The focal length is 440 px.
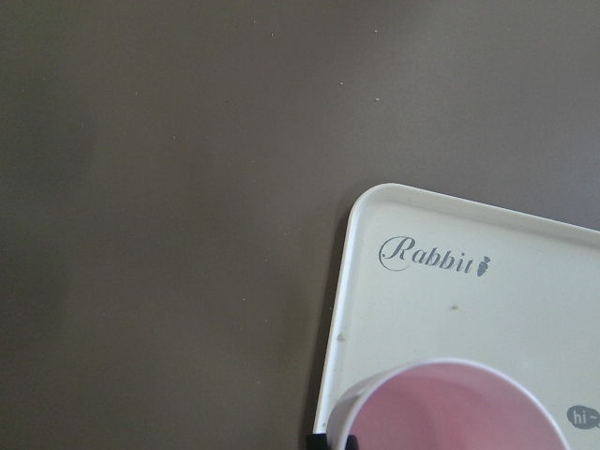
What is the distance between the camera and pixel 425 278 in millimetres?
324

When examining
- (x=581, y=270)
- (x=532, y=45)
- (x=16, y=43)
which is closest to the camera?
(x=16, y=43)

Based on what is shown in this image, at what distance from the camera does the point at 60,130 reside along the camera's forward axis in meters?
0.30

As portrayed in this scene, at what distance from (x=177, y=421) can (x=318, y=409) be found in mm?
91

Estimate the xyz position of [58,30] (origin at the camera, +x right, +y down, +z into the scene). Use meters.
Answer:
(-0.178, -0.145, 0.320)

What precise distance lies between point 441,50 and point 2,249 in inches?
14.35

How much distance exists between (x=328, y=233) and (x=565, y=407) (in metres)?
0.22

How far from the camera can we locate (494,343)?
322mm

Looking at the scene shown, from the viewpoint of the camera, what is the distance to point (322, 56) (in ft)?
1.15

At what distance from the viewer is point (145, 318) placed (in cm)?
28.9

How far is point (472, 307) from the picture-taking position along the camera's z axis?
325mm

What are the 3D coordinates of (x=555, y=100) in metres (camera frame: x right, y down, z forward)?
(0.221, -0.110, 0.377)

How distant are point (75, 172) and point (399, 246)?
0.777 feet

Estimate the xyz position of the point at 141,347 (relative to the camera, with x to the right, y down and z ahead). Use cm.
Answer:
(-10.4, 7.8, 28.5)

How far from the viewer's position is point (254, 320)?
300mm

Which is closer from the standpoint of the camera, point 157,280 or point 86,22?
point 157,280

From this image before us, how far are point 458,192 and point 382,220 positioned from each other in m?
0.07

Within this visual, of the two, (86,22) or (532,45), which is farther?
(532,45)

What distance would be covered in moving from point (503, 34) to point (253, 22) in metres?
0.22

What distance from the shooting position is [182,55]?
1.085 feet

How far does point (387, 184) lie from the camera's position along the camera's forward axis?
322mm

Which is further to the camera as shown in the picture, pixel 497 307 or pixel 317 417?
pixel 497 307

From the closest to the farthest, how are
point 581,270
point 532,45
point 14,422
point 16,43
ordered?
point 14,422 → point 16,43 → point 581,270 → point 532,45
